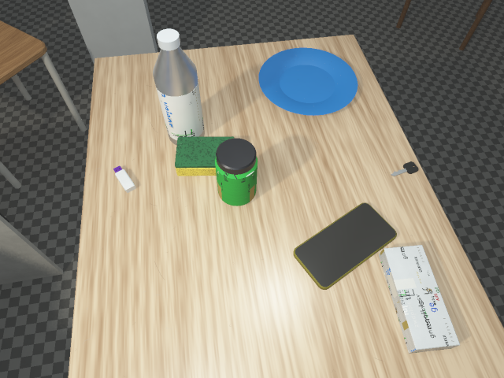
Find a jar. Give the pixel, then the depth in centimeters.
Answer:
(236, 171), 51.2 centimeters

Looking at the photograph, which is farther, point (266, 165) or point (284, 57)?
point (284, 57)

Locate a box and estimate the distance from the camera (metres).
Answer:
[417, 300], 0.491 metres

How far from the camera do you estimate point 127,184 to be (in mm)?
599

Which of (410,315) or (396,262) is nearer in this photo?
(410,315)

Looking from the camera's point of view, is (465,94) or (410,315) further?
(465,94)

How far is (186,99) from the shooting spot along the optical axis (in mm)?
567

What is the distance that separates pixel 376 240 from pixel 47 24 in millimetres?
2400

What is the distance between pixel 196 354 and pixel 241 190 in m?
0.228

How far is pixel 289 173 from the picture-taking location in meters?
0.629

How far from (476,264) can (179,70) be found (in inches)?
55.53

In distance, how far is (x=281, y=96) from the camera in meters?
0.714

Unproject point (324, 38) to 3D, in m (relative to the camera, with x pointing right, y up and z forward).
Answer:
(0.159, 0.332, 0.828)

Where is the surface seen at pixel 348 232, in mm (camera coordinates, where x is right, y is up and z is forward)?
(145, -66, 562)

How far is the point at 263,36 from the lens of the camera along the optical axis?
218.8 cm

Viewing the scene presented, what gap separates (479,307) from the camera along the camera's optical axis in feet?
1.685

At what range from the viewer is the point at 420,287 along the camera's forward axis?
1.642ft

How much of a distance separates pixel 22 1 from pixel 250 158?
257.3 cm

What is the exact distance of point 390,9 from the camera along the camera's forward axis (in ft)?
7.741
